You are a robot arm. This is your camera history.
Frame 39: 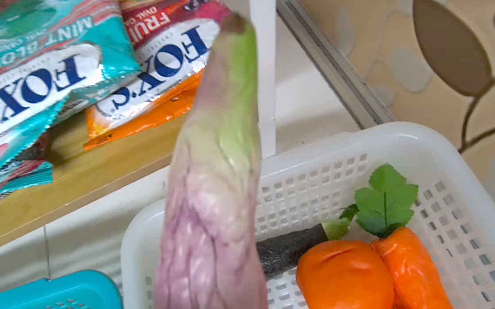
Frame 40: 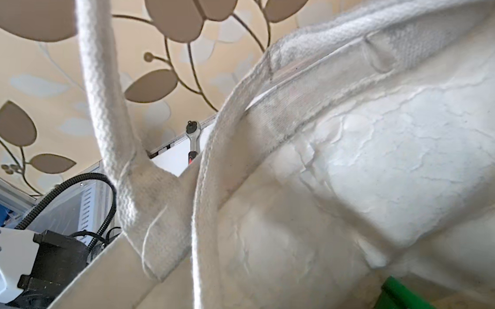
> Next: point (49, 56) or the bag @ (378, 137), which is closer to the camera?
the bag @ (378, 137)
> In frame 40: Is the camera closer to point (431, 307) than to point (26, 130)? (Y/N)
Y
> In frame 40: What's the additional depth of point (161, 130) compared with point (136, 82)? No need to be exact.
approx. 0.08m
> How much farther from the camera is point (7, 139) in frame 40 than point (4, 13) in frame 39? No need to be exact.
0.35m
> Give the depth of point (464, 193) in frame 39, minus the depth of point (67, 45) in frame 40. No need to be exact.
-0.24m
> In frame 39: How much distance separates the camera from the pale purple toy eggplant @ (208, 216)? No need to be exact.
approx. 0.07m
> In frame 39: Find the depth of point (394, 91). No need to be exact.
approx. 0.40m
